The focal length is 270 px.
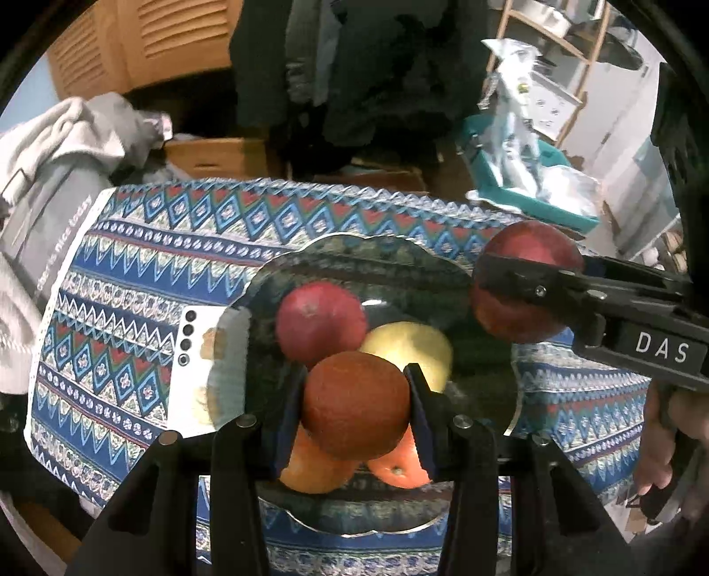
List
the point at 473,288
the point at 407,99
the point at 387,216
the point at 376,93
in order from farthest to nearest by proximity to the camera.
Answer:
1. the point at 407,99
2. the point at 376,93
3. the point at 387,216
4. the point at 473,288

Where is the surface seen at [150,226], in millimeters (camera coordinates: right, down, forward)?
(-239, -86, 248)

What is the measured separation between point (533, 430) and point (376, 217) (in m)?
0.278

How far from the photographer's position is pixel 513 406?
0.174m

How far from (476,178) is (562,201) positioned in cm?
22.8

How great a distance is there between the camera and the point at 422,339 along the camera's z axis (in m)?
0.192

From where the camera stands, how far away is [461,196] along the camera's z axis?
48.4 centimetres

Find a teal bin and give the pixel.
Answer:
(531,195)

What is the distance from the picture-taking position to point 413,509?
0.573 feet

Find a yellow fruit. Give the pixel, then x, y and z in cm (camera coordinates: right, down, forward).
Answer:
(412, 350), at (4.2, 3.6, 18.5)

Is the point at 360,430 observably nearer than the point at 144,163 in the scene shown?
Yes

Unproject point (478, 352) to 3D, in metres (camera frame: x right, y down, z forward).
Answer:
(0.109, 0.046, 0.216)

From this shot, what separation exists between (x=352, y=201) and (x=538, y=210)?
38.2 centimetres

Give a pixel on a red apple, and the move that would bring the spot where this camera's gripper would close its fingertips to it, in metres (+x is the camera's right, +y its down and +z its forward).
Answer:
(321,321), offset (-0.022, -0.019, 0.057)

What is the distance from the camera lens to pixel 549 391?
21.8 cm

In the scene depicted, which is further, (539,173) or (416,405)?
(539,173)

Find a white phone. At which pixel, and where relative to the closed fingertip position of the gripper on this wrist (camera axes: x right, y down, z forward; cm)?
(190, 354), offset (-14.7, 1.6, 8.1)

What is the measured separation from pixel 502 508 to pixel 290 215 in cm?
36.6

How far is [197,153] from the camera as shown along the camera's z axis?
582 mm

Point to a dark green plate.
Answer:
(381,248)

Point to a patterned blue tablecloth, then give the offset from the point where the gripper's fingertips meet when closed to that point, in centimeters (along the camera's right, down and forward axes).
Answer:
(177,248), offset (-19.4, -9.1, 12.3)

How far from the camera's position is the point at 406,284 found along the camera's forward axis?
0.260m

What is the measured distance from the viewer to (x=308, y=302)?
0.193 meters
